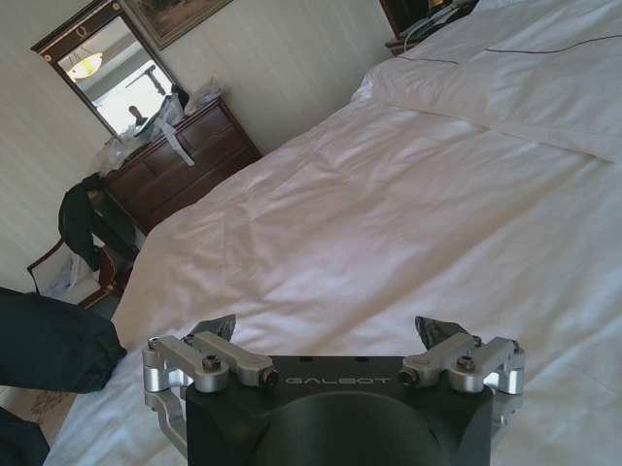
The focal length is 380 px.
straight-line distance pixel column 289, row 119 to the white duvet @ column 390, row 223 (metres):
2.989
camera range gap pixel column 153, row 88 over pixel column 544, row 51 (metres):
2.379
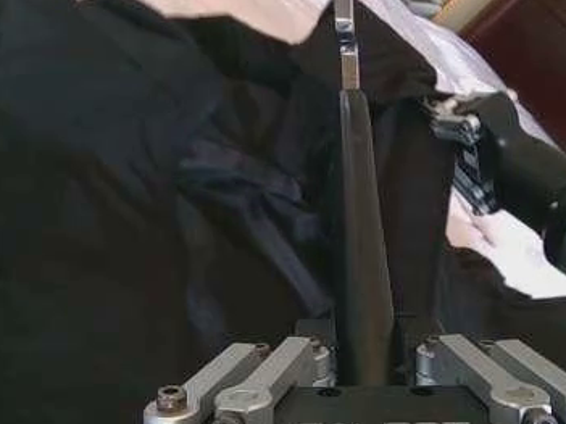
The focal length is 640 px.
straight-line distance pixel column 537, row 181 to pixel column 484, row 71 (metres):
1.839
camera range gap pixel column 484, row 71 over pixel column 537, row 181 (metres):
1.703
